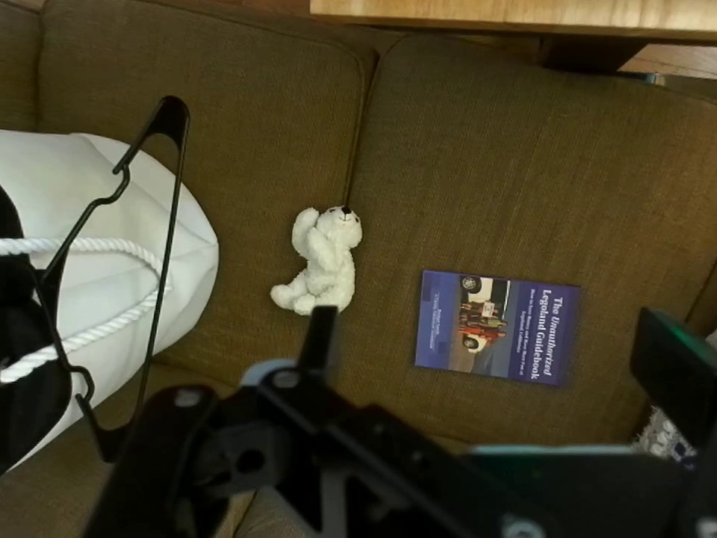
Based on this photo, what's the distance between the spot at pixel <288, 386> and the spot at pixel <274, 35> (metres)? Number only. 0.792
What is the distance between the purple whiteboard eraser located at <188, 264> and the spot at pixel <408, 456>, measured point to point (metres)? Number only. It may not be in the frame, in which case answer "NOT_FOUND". NOT_FOUND
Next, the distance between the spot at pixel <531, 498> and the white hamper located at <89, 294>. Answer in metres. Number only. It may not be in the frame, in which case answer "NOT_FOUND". 0.635
